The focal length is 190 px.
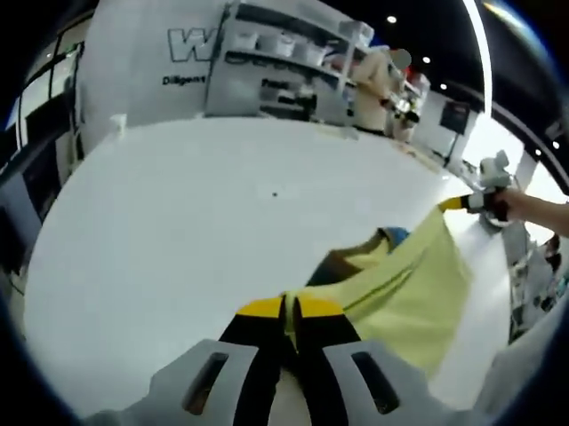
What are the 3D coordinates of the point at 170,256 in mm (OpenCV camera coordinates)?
(-178, 65, 239)

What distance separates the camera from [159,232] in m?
0.270

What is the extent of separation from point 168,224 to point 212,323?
199 millimetres

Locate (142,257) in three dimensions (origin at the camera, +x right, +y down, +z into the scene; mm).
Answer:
(-225, 68, 220)

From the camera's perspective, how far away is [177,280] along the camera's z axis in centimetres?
21.1

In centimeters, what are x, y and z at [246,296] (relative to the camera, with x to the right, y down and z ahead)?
(-5.3, 10.5, 21.7)

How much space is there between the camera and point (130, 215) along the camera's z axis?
0.929ft

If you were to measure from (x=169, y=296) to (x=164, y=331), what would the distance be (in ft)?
0.162

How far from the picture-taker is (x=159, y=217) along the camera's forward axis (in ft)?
0.973

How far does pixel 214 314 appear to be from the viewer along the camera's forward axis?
18.8cm

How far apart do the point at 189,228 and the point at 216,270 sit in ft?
0.326

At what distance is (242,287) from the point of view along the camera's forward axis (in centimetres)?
22.7

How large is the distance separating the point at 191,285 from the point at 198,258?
0.155 feet

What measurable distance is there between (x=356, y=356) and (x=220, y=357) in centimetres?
5.1

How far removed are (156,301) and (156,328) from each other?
1.55 inches

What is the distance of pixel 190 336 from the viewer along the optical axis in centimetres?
15.5

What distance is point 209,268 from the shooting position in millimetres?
240

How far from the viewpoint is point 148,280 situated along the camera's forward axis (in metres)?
0.195
